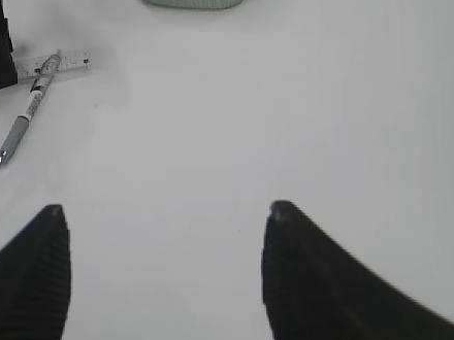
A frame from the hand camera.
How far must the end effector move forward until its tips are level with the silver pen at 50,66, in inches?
15.7 in in the pointing direction.
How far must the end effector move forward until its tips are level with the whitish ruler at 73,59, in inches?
15.9 in in the pointing direction.
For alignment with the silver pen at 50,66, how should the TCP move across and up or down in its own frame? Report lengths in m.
You'd move 0.109 m to the left and 0.100 m down.
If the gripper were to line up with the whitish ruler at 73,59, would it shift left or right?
Left, I think.
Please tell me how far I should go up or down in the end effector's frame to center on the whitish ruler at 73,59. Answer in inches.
The gripper should go 3.7 in down.
